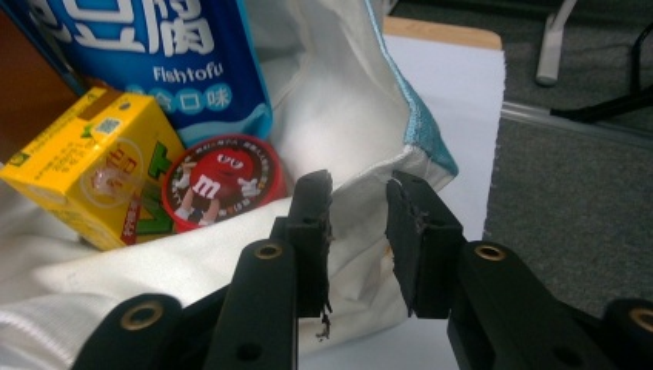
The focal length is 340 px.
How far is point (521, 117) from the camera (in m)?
1.159
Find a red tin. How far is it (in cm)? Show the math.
Position in the image: (219, 185)
Edges: (164, 199), (276, 157)
Span in the image = sqrt((276 - 164)^2 + (199 - 157)^2) = 120 px
Real span ≈ 6.3 cm
Depth = focal length * real span / span in the image = 340 * 6.3 / 120 = 17.9 cm
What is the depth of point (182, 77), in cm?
17.1
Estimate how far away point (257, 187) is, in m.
0.174
